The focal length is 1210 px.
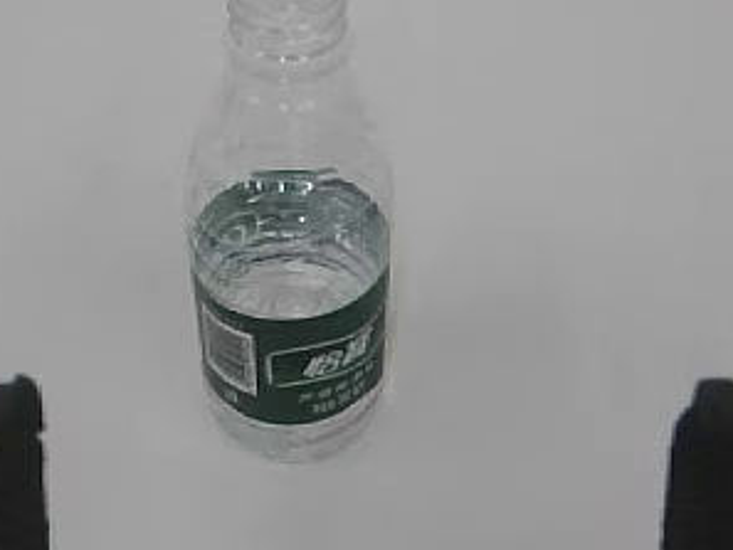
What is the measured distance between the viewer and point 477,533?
0.389m

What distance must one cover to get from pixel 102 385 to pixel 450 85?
0.206 metres

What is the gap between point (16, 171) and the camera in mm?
486

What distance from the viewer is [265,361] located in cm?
35.8

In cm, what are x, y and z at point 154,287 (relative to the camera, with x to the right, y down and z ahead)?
(-7.8, 0.4, 44.9)

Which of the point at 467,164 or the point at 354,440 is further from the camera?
the point at 467,164

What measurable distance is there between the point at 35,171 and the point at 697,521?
416mm

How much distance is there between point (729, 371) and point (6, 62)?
0.327 meters

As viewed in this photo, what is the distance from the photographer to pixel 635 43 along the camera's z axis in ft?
1.796

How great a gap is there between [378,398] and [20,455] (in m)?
0.308

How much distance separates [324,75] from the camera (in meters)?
0.310

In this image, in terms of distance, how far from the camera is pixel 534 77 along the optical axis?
1.741 feet

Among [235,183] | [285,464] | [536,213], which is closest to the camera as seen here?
[235,183]

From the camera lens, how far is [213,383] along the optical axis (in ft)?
1.266

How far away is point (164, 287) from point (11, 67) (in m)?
0.148

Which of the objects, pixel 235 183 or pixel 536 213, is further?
pixel 536 213

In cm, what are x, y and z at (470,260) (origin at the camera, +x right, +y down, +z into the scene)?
(3.9, -0.6, 46.1)

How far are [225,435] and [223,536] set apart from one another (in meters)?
0.036

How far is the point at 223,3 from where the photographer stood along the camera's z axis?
0.560 metres

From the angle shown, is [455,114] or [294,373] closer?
[294,373]

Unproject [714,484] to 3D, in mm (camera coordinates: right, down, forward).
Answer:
(29, 18, 104)

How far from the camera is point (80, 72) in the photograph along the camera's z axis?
525mm

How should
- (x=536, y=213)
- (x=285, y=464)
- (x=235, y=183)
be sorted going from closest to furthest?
1. (x=235, y=183)
2. (x=285, y=464)
3. (x=536, y=213)
